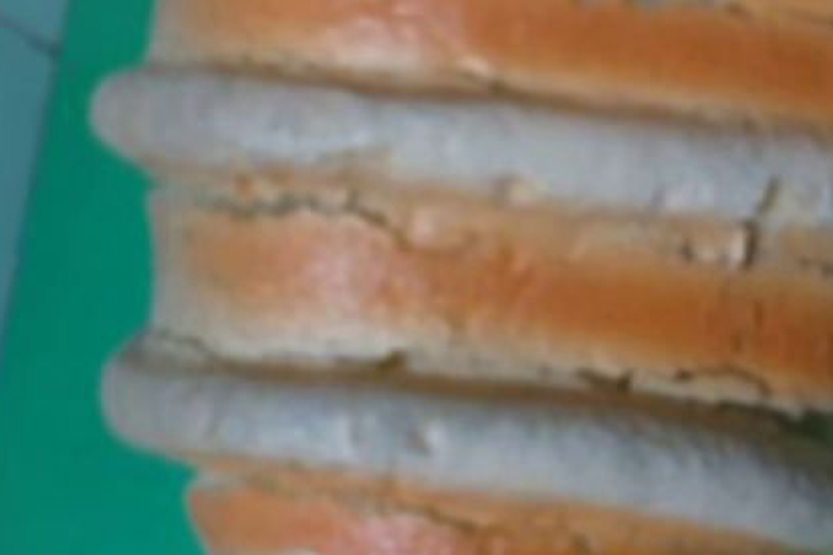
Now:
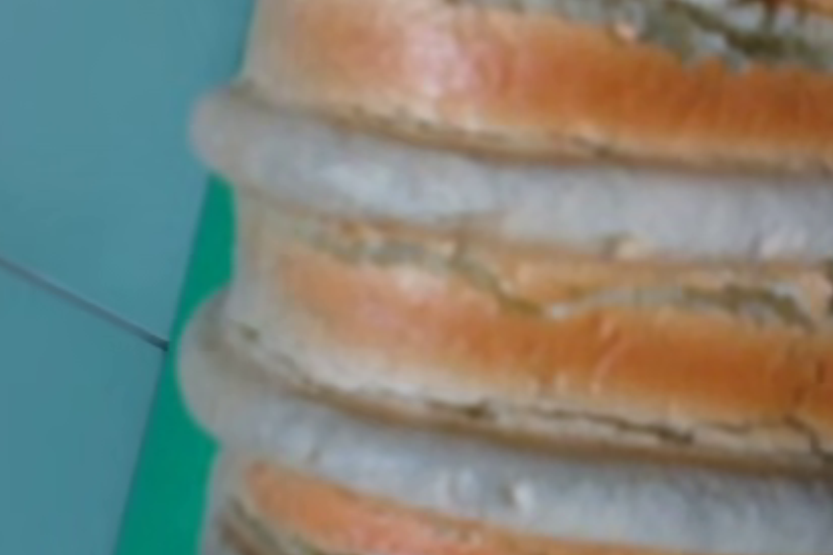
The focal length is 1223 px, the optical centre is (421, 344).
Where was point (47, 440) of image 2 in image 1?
out of view
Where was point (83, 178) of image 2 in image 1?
out of view
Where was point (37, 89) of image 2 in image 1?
out of view
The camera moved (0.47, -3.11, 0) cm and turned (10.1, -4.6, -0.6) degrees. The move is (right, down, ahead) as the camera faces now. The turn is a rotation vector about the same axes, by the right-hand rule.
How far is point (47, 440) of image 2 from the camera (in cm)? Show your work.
Same point in image 1: out of view, so can't triangulate
Depth by eye ≈ 54.4 cm
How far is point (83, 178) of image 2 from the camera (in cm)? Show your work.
Same point in image 1: out of view, so can't triangulate
Depth by eye ≈ 54.5 cm
